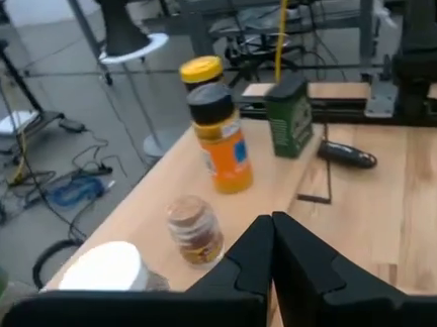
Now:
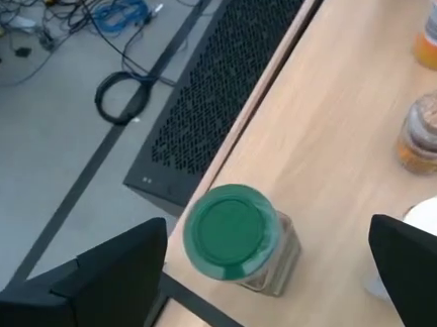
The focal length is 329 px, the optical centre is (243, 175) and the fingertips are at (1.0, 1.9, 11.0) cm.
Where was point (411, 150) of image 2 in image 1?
[182, 247]
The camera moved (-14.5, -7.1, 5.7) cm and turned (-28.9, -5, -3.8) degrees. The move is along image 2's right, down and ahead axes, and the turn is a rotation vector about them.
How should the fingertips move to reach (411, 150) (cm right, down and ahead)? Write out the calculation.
Same point in image 1: (182, 247)
Lens distortion: small
With the camera's turn undone = (182, 247) rotated by (28.9, 5, 3.8) degrees = (212, 74)
Shift in x = 212 − 411 = -199 px
Pixels from centre = 212 − 243 = -31 px
Depth = (focal length × move right − pixels from centre × move ahead) / shift = (329 × (-14.5) − (-31) × 5.7) / (-199) = (-4770.5 − (-176.7)) / (-199) = -4593.8 / (-199) = 23.1 cm
Right of the camera = (x − centre x) × depth / focal length = (411 − 243) × 23.1 / 329 = 11.8 cm
Down from the camera = (y − centre y) × depth / focal length = (150 − 175) × 23.1 / 329 = -1.8 cm
From the fingertips = (right, down, depth) − fingertips = (11.8, -1.8, 23.1) − (1.0, 1.9, 11.0) = (10.8, -3.7, 12.1) cm
Between the fingers? no
